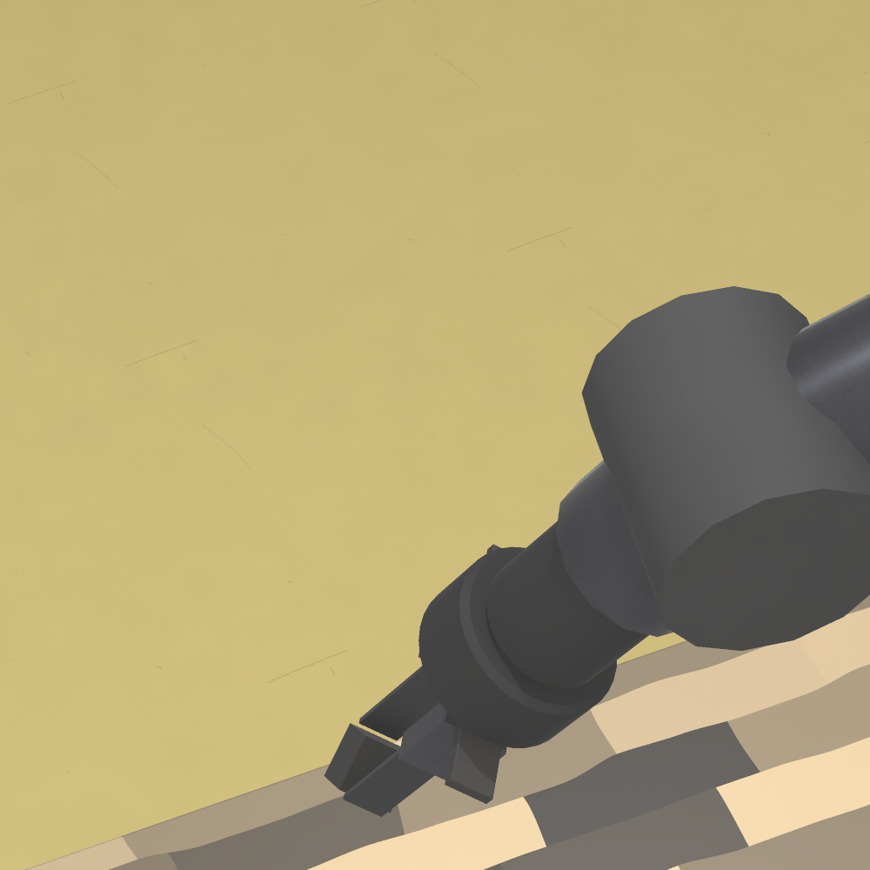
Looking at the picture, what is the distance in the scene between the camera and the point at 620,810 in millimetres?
1393

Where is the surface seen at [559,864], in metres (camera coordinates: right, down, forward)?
(0.064, 0.221, 1.372)

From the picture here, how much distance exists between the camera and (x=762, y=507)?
3.042 feet

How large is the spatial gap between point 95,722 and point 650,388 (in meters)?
1.383

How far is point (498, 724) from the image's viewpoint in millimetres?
1077

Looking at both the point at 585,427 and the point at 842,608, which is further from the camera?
the point at 585,427

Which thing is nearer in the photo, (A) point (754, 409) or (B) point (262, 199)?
(A) point (754, 409)

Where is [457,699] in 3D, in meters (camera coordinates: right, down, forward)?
(0.009, 0.107, 1.078)

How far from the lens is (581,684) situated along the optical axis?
1.074m

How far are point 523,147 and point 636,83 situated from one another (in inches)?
6.03

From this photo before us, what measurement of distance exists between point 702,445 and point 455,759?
0.203 metres

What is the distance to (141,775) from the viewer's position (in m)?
2.245

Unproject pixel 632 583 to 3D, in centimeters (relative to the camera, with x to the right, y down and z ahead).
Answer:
(7.4, 5.6, 100.0)

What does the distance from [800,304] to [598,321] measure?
0.649 ft

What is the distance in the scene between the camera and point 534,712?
106.7 cm

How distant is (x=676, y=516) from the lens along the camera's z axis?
943mm

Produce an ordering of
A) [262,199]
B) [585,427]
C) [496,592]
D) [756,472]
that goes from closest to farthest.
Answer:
[756,472], [496,592], [585,427], [262,199]

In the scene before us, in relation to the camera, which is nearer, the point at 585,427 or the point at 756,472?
the point at 756,472

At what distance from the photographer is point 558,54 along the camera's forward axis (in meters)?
2.821

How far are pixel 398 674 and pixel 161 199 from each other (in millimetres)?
629

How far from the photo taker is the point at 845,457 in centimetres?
94.6

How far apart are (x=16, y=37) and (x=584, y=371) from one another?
0.756 m

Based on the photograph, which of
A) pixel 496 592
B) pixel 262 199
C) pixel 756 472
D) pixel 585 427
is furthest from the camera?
pixel 262 199
